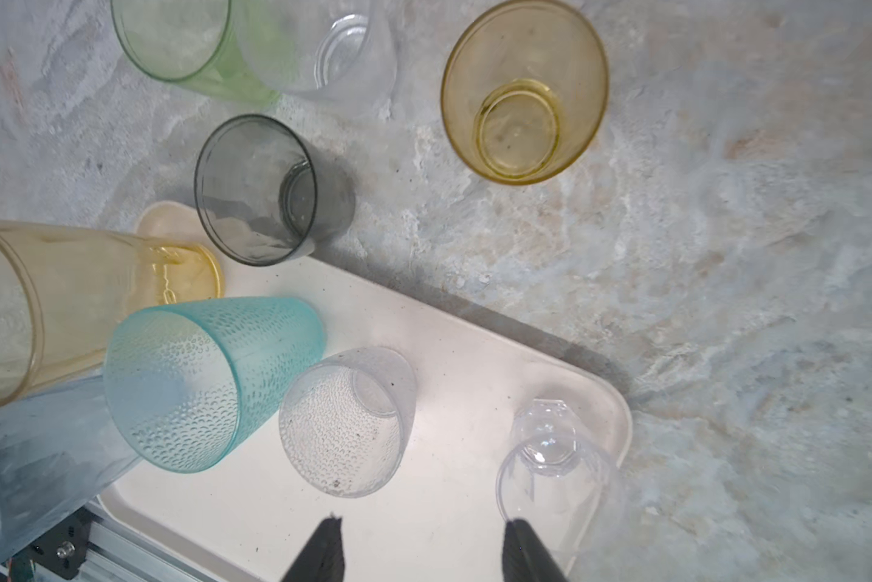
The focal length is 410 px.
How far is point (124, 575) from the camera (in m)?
0.387
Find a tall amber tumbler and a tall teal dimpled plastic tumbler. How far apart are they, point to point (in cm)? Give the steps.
Tall amber tumbler: at (14, 297), depth: about 18.5 cm
Tall teal dimpled plastic tumbler: at (205, 363), depth: about 19.6 cm
Offset across the image: about 8.6 cm
Depth offset = 19.6 - 18.5 = 1.1 cm
Straight-line distance = sqrt(offset across the image^2 + depth offset^2) = sqrt(8.6^2 + 1.1^2) = 8.7 cm
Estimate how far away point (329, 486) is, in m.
0.233
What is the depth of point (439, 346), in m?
0.292
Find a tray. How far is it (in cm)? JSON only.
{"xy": [233, 517], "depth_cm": 35.0}
